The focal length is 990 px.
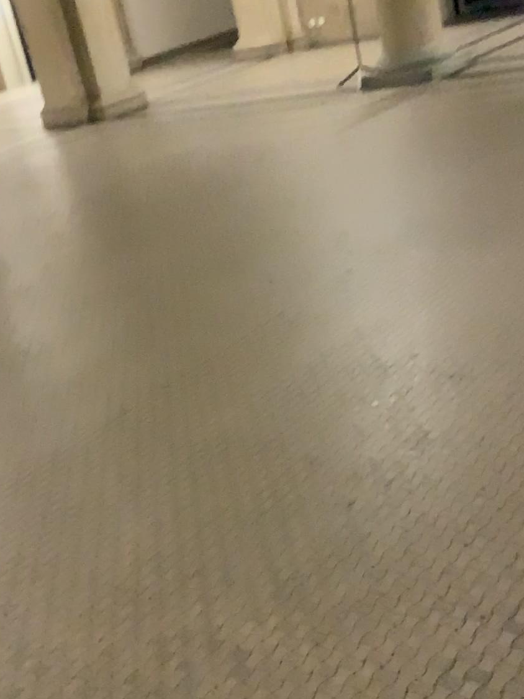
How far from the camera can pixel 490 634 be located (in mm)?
1982

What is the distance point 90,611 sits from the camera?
2332 mm

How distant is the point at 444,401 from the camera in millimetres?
2971

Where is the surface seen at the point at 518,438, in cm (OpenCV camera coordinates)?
(68, 24, 267)

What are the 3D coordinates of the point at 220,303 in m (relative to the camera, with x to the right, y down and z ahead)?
(-0.18, -0.19, 4.26)

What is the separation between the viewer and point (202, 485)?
279 cm

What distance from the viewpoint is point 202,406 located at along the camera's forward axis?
10.8ft

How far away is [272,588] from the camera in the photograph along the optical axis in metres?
2.28

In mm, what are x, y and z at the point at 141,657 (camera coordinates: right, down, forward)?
(-261, 669, 2135)

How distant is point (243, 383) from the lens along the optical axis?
3414 millimetres

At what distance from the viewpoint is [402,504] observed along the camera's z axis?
2.49 metres

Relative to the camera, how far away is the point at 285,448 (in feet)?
9.50
